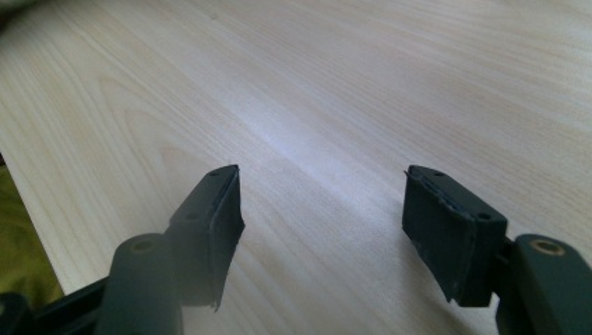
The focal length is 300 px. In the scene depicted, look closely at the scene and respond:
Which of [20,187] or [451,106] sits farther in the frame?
[20,187]

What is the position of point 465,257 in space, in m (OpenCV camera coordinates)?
(0.039, 0.021, 0.068)

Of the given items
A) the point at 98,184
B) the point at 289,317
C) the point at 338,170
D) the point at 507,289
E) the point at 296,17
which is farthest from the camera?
the point at 296,17

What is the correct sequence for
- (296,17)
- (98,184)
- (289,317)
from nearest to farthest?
(289,317) < (98,184) < (296,17)

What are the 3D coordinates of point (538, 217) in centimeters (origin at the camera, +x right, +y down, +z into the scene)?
(8.5, 1.8, 10.6)

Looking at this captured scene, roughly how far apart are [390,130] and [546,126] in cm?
5.9

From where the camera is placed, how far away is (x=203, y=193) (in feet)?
0.265

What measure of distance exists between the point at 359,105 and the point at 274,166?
4.9 centimetres

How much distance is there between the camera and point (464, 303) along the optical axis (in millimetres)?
72

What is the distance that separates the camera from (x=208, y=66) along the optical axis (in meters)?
0.175

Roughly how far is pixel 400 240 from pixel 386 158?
3.5 centimetres

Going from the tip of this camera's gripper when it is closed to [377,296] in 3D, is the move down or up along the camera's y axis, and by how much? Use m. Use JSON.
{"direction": "down", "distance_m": 0.038}

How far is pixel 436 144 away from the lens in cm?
12.5

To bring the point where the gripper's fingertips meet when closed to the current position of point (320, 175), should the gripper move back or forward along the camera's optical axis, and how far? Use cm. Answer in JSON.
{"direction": "forward", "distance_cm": 1.8}

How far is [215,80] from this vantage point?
16.9 centimetres

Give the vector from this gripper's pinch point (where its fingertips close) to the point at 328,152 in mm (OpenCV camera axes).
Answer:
(6, -13, 22)

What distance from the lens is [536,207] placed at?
0.351ft

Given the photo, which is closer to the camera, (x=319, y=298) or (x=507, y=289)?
(x=507, y=289)

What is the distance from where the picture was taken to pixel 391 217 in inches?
4.57

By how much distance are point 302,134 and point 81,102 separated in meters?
0.144

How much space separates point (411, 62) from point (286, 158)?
0.252ft

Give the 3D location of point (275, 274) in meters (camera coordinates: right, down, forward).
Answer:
(-0.008, 0.041, 0.115)

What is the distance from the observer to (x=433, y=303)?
0.330 feet

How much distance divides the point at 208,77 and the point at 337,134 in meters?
0.084

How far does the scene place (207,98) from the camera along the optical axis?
6.46 inches

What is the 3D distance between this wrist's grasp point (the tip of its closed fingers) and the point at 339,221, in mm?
19

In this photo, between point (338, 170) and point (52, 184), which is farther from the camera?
point (52, 184)
